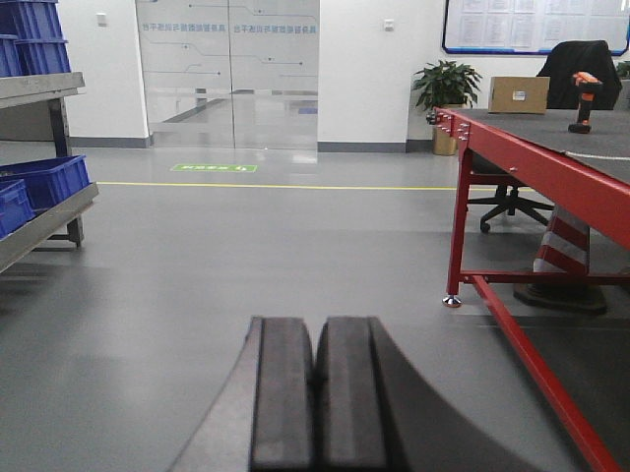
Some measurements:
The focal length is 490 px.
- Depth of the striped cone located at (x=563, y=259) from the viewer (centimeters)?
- It's 203.7 centimeters away.
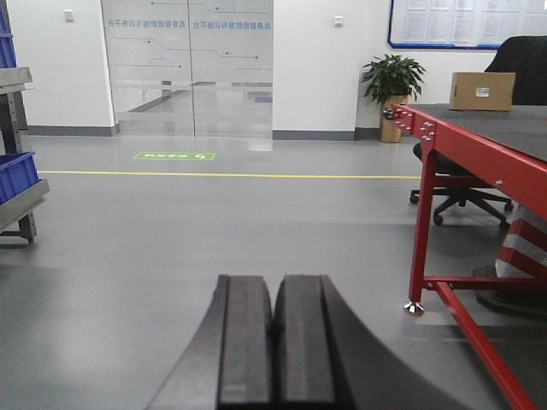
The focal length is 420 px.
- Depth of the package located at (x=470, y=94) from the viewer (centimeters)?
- It's 177.5 centimeters away.
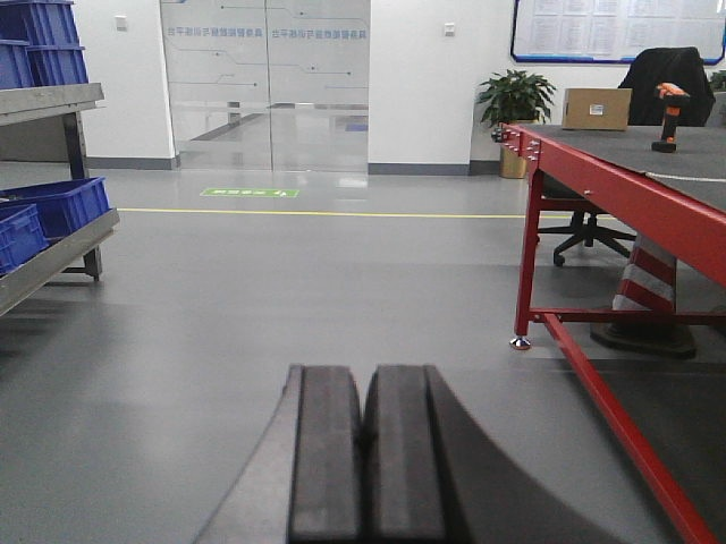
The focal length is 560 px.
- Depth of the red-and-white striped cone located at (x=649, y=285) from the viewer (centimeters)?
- It's 206.1 centimeters away.
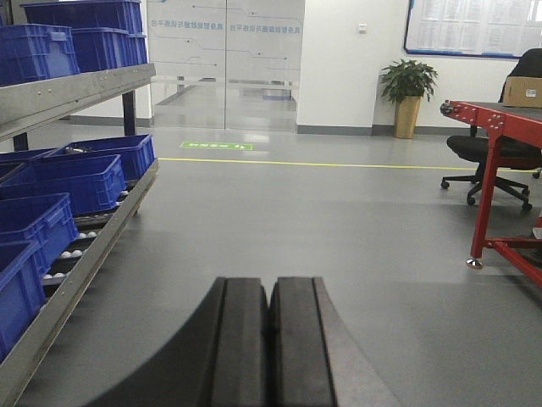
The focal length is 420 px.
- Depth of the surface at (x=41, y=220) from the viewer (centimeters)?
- It's 123.8 centimeters away.
